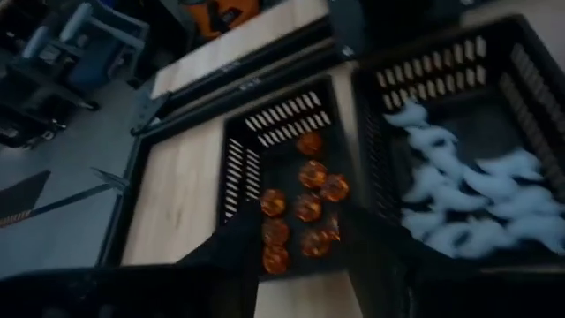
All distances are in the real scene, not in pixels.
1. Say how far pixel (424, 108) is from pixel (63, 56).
3591 mm
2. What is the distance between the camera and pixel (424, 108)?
222 mm
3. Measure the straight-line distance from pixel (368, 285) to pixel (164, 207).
312 mm
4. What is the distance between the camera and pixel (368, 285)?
78 mm
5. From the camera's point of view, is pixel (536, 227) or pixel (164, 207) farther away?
pixel (164, 207)
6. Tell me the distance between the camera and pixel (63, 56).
2795 mm
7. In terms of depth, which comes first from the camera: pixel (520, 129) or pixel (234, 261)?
pixel (234, 261)
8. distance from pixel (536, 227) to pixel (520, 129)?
73 mm
